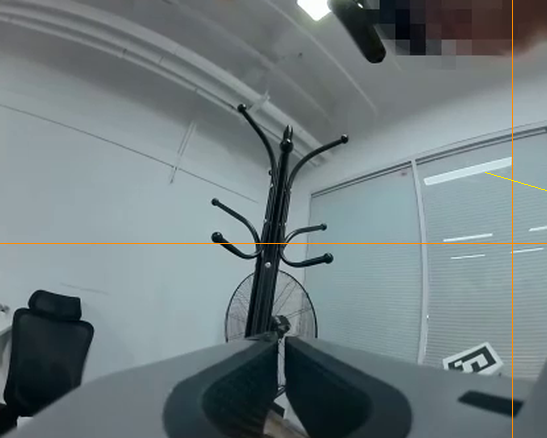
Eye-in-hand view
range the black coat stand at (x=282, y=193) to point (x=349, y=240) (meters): 1.34
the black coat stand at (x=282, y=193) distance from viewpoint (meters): 0.47
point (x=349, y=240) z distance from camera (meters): 1.63
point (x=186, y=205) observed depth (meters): 1.58
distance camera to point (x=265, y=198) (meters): 2.14
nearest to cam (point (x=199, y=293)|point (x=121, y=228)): point (x=121, y=228)
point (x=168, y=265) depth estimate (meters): 1.38
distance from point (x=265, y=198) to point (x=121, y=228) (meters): 1.37
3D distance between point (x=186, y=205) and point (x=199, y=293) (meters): 0.73
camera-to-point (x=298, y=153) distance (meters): 2.07
